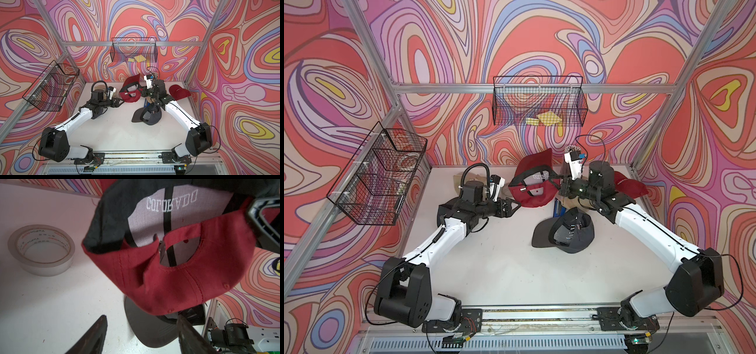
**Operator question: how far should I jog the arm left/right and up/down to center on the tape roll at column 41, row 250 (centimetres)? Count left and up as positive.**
23.3, 1.3

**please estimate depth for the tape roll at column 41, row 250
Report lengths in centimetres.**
23.1

